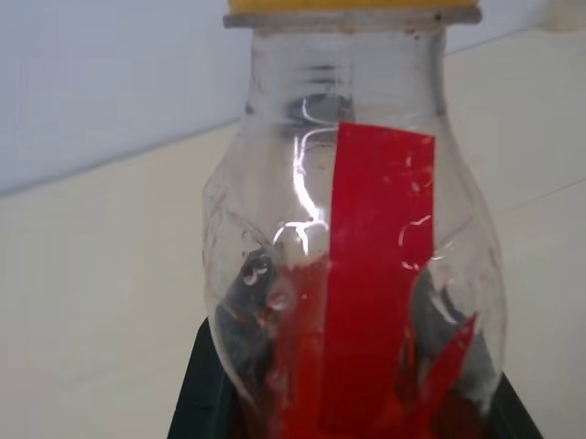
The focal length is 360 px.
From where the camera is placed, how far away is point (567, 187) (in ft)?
0.91

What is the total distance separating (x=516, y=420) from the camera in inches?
2.49

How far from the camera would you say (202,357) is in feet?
0.22

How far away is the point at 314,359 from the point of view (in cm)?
6.1

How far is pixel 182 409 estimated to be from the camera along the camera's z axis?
60 mm

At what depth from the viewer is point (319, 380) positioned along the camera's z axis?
0.06 metres
